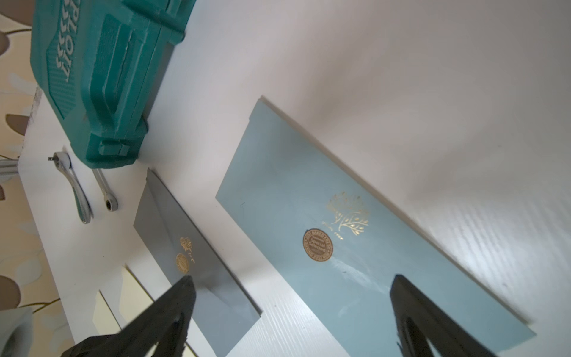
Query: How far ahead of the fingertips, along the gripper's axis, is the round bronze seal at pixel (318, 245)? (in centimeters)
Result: 6.2 cm
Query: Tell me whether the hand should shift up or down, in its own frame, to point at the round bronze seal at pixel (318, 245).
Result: down
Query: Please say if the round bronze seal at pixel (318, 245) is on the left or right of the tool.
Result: right
